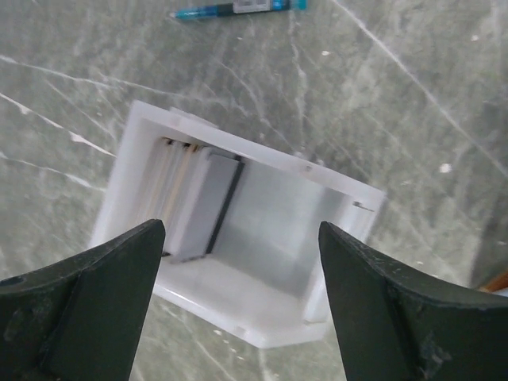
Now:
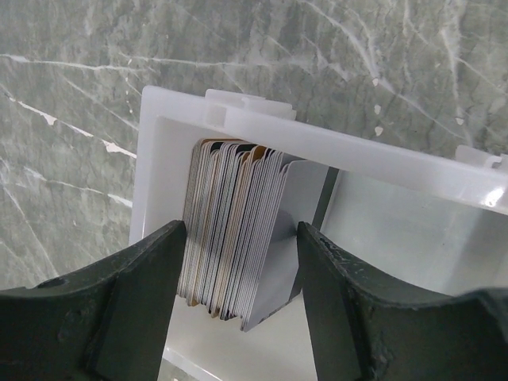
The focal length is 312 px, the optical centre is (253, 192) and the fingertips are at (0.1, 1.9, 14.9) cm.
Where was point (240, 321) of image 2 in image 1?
[171, 257]
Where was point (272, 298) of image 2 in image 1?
[193, 248]
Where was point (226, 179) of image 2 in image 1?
[174, 162]
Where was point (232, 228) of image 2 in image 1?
[174, 192]
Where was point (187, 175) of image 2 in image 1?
[148, 159]
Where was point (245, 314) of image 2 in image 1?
[174, 252]
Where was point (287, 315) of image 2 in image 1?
[204, 264]
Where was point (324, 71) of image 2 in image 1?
[234, 109]
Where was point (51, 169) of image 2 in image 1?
[15, 149]
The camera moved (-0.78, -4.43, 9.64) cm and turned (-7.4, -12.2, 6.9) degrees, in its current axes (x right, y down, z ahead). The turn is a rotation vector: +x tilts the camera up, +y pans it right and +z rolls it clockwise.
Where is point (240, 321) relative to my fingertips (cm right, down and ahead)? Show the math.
Match in image 1: (171, 257)
Lens distortion: small
With the camera's turn undone = (171, 257) rotated by (7.4, 12.2, -6.9) degrees = (246, 219)
Disparity in y = 219 - 321 = -102 px
Pixels from centre = 219 - 192 = 27 px
Depth = (focal length * move down - pixels from centre * move ahead) / disparity = (312 * (-4.43) - 27 * 9.64) / (-102) = (-1382.16 - 260.28) / (-102) = -1642.44 / (-102) = 16.1 cm
Right of the camera = (x - centre x) * depth / focal length = (240 - 253) * 16.1 / 312 = -0.7 cm
Down from the camera = (y - centre y) * depth / focal length = (321 - 192) * 16.1 / 312 = 6.7 cm
From the fingertips = (right, down, depth) - fingertips = (-0.7, 6.7, 16.1) - (0.1, 1.9, 14.9) = (-0.8, 4.8, 1.2) cm
Is that point where the fingertips would close? no
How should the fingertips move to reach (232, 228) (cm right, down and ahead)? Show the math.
Match in image 1: (174, 192)
Lens distortion: small
With the camera's turn undone = (174, 192) rotated by (7.4, 12.2, -6.9) degrees = (240, 157)
Disparity in y = 157 - 228 = -71 px
Pixels from centre = 157 - 192 = -35 px
Depth = (focal length * move down - pixels from centre * move ahead) / disparity = (312 * (-4.43) - (-35) * 9.64) / (-71) = (-1382.16 - (-337.4)) / (-71) = -1044.76 / (-71) = 14.7 cm
Right of the camera = (x - centre x) * depth / focal length = (232 - 253) * 14.7 / 312 = -1.0 cm
Down from the camera = (y - centre y) * depth / focal length = (228 - 192) * 14.7 / 312 = 1.7 cm
From the fingertips = (right, down, depth) - fingertips = (-1.0, 1.7, 14.7) - (0.1, 1.9, 14.9) = (-1.1, -0.2, -0.2) cm
Is that point where the fingertips would close? yes
